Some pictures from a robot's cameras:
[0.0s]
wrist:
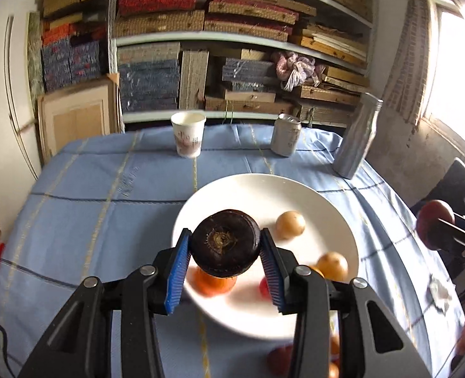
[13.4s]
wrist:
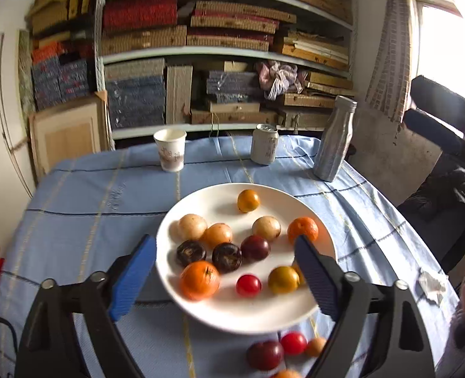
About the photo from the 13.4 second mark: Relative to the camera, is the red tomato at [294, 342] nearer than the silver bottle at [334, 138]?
yes
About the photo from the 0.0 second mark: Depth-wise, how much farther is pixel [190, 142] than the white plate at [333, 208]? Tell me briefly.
9.7 centimeters behind.
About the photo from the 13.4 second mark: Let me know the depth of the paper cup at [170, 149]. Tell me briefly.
About 39.7 centimeters from the camera.
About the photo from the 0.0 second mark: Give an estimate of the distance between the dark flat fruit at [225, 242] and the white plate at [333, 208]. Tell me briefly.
Roughly 25.1 centimeters.
